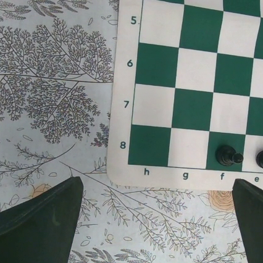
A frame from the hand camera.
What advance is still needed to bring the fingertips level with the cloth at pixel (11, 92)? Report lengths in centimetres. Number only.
10.4
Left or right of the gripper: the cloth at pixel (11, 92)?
left
